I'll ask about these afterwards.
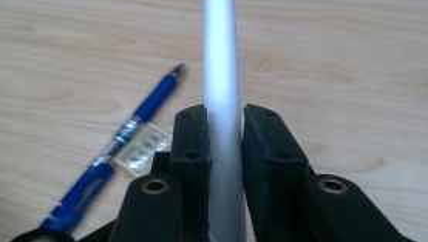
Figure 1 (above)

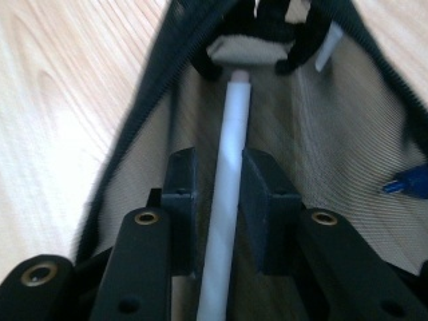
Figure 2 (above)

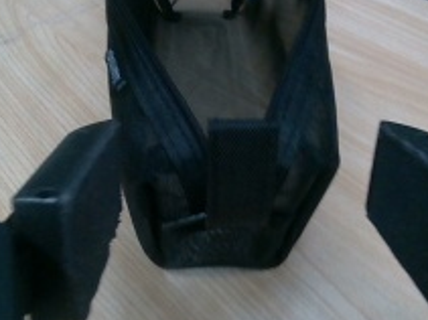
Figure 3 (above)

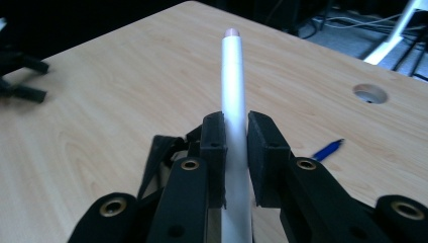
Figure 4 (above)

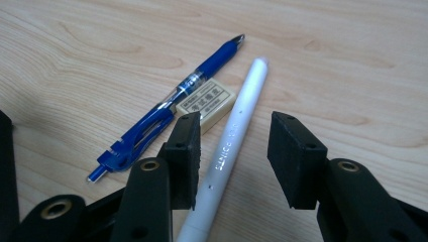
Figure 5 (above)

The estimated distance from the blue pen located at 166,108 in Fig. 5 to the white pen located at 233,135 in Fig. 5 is 5 cm.
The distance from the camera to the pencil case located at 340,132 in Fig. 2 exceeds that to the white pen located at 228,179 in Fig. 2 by 5 cm.
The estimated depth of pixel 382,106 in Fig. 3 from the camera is 25 cm.
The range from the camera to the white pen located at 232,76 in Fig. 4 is 13 cm.
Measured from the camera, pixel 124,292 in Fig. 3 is 17 cm away.
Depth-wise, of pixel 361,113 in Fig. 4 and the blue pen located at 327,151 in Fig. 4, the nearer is the blue pen located at 327,151 in Fig. 4.
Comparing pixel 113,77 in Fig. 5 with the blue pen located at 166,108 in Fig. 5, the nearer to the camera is the blue pen located at 166,108 in Fig. 5.
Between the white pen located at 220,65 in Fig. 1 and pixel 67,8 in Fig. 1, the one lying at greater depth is pixel 67,8 in Fig. 1.
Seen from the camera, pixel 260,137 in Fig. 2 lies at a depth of 16 cm.
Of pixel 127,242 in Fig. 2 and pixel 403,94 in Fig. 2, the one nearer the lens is pixel 127,242 in Fig. 2.
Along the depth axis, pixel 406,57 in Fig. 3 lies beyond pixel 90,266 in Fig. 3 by 21 cm.
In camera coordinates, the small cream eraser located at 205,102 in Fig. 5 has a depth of 14 cm.
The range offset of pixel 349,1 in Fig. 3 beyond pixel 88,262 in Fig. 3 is 26 cm.
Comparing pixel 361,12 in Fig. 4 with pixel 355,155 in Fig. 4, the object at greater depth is pixel 361,12 in Fig. 4.
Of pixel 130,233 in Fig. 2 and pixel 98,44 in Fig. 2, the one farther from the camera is pixel 98,44 in Fig. 2.
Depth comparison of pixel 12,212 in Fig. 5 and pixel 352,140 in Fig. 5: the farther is pixel 352,140 in Fig. 5.
